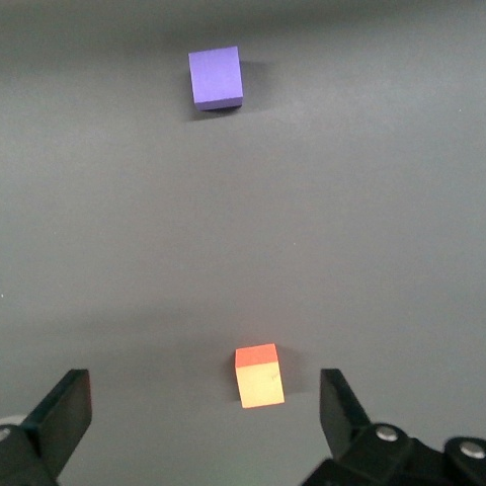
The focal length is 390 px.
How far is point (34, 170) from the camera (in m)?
0.57
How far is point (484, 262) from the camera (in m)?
0.57
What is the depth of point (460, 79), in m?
0.53
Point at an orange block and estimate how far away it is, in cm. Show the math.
Pixel: (260, 378)
Edge pixels: (253, 346), (263, 406)
Size in pixels = sqrt((263 - 253)**2 + (406 - 346)**2) = 61 px
True size ~ 8.5 cm
Distance = focal length * true size / size in pixels = 390 * 8.5 / 61 = 54.3 cm
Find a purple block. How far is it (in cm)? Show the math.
Pixel: (216, 77)
Edge pixels: (192, 82), (241, 76)
Size in pixels = sqrt((241 - 192)**2 + (82 - 76)**2) = 49 px
True size ~ 6.1 cm
Distance = focal length * true size / size in pixels = 390 * 6.1 / 49 = 48.6 cm
